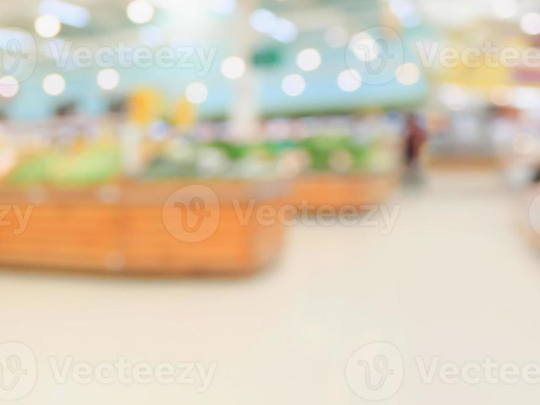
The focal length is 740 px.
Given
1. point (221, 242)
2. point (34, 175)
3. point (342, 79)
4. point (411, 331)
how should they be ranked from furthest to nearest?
1. point (342, 79)
2. point (34, 175)
3. point (221, 242)
4. point (411, 331)

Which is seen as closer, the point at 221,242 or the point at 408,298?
the point at 408,298

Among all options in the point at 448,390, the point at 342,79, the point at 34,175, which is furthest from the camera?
the point at 342,79

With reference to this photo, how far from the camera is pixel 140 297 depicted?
5.59m

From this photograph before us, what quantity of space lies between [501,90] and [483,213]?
9.99 metres

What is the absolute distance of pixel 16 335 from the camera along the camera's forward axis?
4675 millimetres

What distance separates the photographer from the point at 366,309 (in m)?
4.82

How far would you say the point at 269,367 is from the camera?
374 centimetres

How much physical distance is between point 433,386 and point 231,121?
13.9 m

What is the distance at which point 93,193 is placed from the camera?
6445 mm

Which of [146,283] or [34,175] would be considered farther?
[34,175]

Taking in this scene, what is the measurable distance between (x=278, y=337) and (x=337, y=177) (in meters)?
6.26

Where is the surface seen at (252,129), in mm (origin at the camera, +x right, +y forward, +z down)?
(-229, 13368, -1282)

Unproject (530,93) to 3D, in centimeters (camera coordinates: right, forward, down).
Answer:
(728, 1979, -305)

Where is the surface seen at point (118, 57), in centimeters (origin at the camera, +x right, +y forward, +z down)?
(-314, 1736, -318)

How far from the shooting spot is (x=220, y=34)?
56.0 feet

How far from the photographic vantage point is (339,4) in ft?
51.4

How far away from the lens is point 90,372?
12.6 ft

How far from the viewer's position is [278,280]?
235 inches

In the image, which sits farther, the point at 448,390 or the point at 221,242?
the point at 221,242

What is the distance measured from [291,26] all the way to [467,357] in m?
15.3

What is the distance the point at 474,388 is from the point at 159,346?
69.9 inches

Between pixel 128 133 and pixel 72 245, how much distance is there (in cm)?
159
